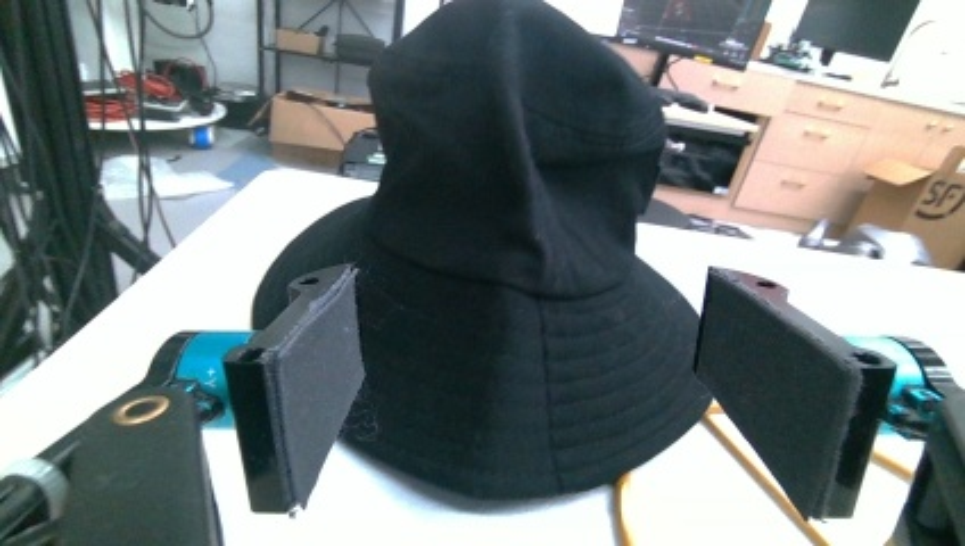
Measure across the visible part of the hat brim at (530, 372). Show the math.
Physical span ≈ 21.6 cm
Edge pixels: (252, 312), (704, 410)
Span in pixels = √((704 - 252)² + (410 - 312)²) = 463 px
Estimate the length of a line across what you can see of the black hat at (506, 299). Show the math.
Physical span ≈ 18.6 cm
Edge pixels: (417, 475), (627, 64)
Span in pixels = √((627 - 417)² + (475 - 64)²) = 462 px
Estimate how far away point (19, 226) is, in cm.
84.3
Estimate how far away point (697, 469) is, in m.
0.207
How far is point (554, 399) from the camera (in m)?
0.177
